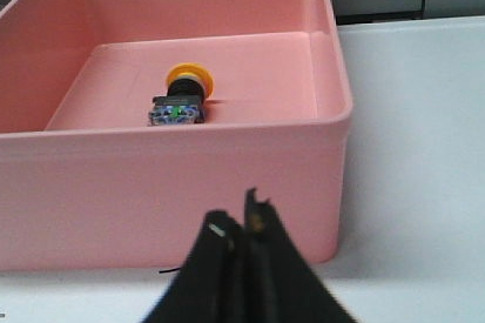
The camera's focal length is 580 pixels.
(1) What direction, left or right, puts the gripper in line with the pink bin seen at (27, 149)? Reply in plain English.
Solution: For alignment with the pink bin seen at (27, 149), the direction of travel is left.
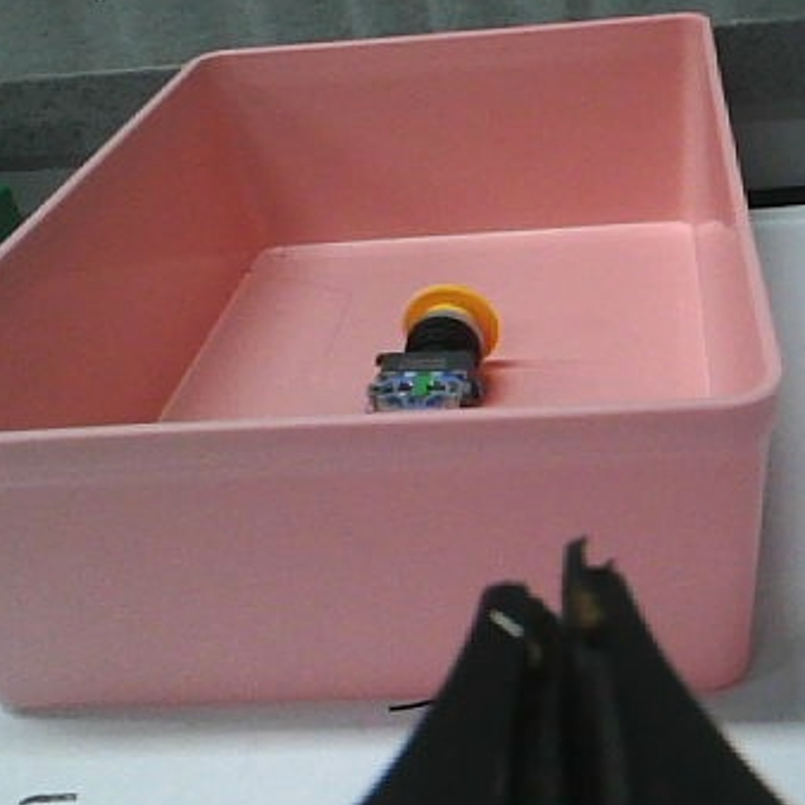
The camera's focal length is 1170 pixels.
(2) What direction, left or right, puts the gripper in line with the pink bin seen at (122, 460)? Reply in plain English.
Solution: For alignment with the pink bin seen at (122, 460), the direction of travel is left.
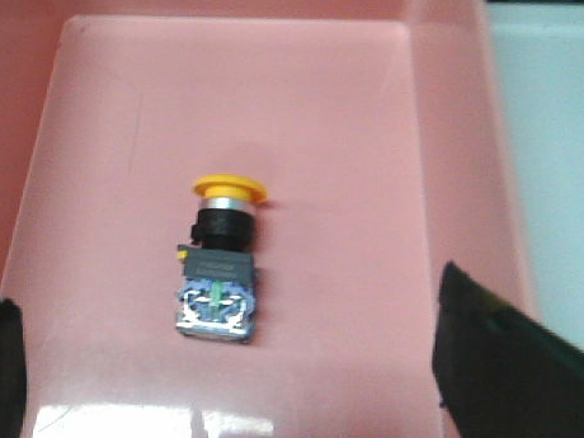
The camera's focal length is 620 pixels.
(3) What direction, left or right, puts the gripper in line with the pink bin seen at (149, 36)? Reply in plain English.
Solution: For alignment with the pink bin seen at (149, 36), the direction of travel is left.
